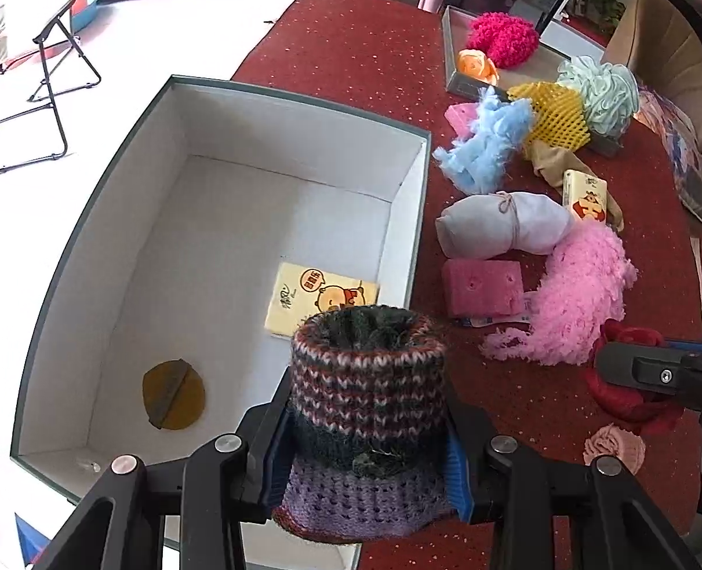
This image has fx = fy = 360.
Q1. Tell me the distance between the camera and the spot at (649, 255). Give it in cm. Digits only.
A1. 36.5

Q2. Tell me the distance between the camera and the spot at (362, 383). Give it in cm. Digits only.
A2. 7.3

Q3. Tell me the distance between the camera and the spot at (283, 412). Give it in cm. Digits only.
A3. 8.7

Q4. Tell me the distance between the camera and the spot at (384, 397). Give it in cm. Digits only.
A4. 7.4

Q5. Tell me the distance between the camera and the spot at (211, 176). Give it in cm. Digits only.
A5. 28.9

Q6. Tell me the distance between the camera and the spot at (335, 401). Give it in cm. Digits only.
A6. 7.5

